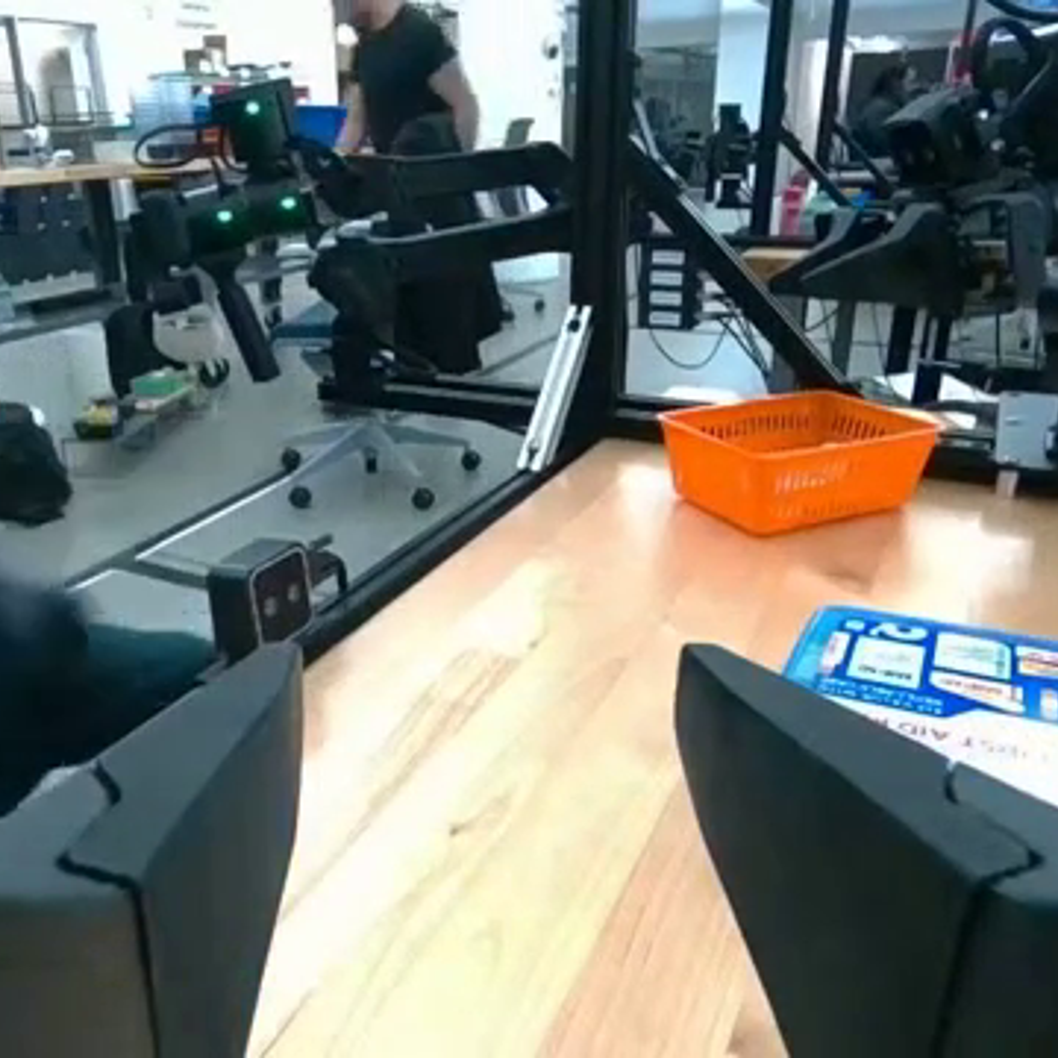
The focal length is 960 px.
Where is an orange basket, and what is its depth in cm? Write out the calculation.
Pixel: (792, 459)
Endpoints: (673, 480), (935, 440)
Apparent span = √((935 - 673)² + (480 - 440)²) = 265 px
Physical span ≈ 16.4 cm
Depth = focal length × physical span / apparent span = 960 × 16.4 / 265 = 59.4 cm
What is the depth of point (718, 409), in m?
0.676
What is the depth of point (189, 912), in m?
0.066
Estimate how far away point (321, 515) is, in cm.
289.8
